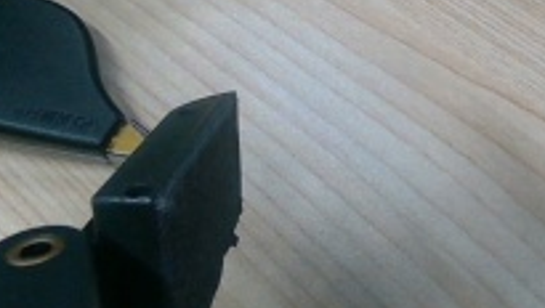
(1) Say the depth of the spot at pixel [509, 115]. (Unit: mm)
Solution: About 143 millimeters.
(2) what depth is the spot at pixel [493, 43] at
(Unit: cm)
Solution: About 15 centimeters.
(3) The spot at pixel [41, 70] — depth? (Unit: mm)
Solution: About 139 millimeters.
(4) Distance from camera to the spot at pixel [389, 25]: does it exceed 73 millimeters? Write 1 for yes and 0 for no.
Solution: 1
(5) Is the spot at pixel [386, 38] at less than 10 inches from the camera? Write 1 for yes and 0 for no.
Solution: 1
